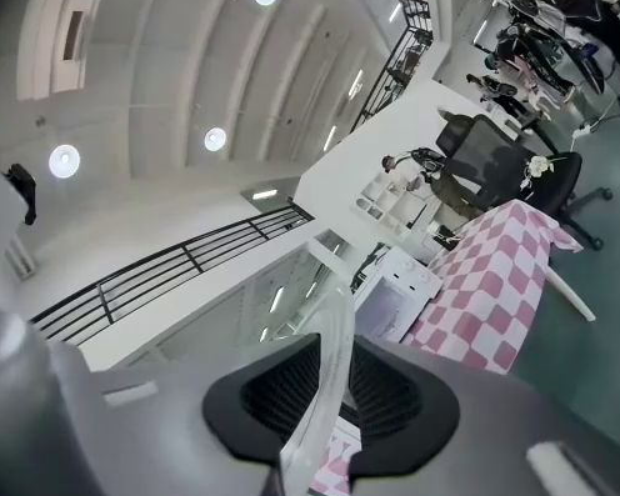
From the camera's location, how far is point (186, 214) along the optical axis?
379.3cm

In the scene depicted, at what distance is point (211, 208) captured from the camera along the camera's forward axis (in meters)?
4.197

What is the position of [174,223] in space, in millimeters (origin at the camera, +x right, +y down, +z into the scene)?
(-2801, -507, 3529)

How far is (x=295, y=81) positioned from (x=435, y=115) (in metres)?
4.342

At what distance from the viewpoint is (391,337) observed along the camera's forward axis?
2.123 ft

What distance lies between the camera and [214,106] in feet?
12.988

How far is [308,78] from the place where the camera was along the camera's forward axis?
469.8cm

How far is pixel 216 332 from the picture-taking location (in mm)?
3803

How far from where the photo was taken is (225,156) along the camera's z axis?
17.319 ft

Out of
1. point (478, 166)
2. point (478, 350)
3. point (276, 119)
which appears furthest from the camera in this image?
point (276, 119)

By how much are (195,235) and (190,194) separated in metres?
1.384

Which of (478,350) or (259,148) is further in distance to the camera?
(259,148)

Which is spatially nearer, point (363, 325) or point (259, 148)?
point (363, 325)

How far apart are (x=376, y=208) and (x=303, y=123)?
4.856m

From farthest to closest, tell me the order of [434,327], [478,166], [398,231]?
[398,231] > [478,166] > [434,327]

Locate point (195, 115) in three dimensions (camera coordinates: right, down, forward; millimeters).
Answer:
(-2891, -3200, 3800)

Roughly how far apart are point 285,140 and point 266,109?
1374 mm

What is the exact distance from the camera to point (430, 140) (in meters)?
2.627

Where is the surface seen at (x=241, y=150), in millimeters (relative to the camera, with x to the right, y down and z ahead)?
(-2186, -3024, 5477)

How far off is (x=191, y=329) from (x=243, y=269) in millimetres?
1495

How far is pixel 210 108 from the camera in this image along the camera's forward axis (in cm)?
391.7

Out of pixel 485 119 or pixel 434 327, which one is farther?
pixel 485 119

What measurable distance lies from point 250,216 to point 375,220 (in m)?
2.920
